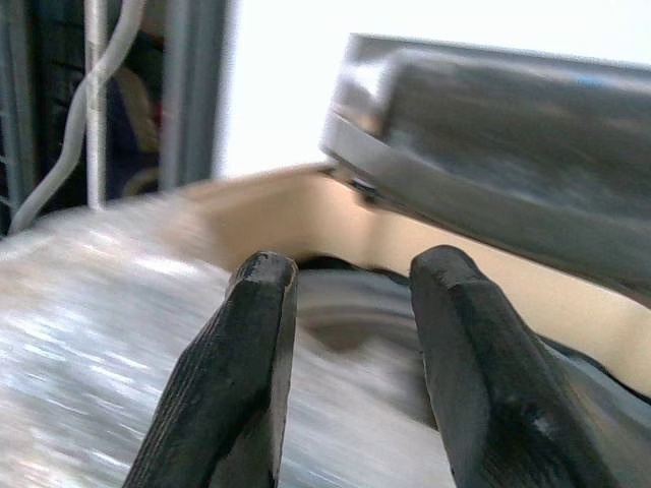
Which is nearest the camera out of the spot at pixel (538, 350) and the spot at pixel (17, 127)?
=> the spot at pixel (538, 350)
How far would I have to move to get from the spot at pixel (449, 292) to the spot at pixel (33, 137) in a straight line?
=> 1168 mm
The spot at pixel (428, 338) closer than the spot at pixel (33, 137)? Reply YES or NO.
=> YES
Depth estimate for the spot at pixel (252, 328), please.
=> 66 mm
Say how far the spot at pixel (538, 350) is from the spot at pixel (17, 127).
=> 1178 mm
